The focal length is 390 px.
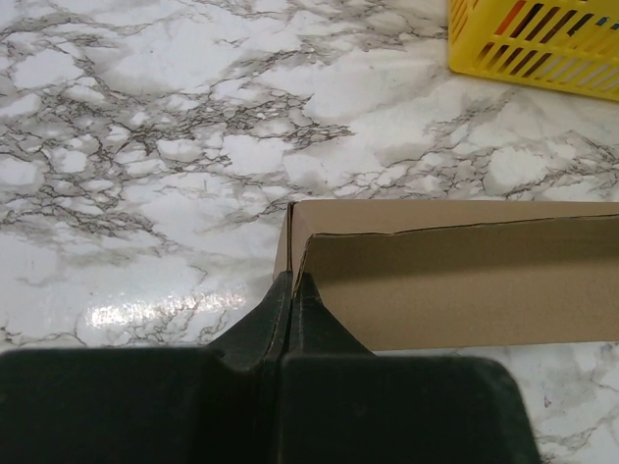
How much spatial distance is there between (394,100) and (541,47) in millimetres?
138

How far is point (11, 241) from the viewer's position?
315 mm

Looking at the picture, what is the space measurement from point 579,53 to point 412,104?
0.15 meters

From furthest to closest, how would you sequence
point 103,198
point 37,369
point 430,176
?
1. point 430,176
2. point 103,198
3. point 37,369

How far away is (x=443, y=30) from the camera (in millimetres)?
427

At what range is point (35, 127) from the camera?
0.34 m

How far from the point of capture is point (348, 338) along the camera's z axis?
0.09 metres

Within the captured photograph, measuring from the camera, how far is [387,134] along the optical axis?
1.258ft

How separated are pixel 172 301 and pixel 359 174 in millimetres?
204

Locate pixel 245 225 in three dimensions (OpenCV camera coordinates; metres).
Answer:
(-0.056, -0.006, 0.342)

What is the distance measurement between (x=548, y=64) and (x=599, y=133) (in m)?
0.11

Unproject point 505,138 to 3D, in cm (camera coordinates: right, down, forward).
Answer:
(20.6, -9.8, 40.0)

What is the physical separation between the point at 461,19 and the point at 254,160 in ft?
0.81

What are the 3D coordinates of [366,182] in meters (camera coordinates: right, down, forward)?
(0.054, -0.047, 0.367)

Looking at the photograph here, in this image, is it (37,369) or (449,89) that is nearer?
(37,369)

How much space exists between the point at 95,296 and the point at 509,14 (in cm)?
41.7

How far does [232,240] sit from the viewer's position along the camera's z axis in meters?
0.34

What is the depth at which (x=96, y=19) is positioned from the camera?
1.239 feet

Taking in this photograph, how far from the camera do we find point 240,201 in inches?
13.67

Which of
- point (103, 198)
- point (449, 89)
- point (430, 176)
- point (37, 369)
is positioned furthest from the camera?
point (449, 89)

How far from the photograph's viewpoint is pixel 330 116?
38.1 cm

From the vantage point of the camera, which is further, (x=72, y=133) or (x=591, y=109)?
(x=591, y=109)
